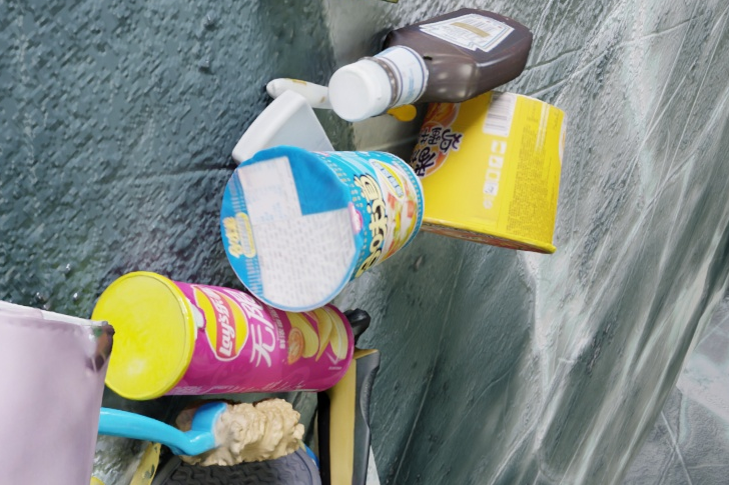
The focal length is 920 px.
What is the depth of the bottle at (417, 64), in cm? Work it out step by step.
Edge pixels: (328, 98), (532, 34)
Physical span parallel to the image plane: about 15.1 cm
Span in pixels = sqrt((532 - 328)^2 + (98 - 34)^2) = 214 px
Depth = focal length * physical span / span in pixels = 920 * 15.1 / 214 = 64.9 cm
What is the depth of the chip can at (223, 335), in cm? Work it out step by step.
Edge pixels: (112, 338), (353, 327)
Physical span parallel to the image plane: about 15.5 cm
Span in pixels = sqrt((353 - 112)^2 + (338 - 327)^2) = 241 px
Depth = focal length * physical span / span in pixels = 920 * 15.5 / 241 = 59.2 cm
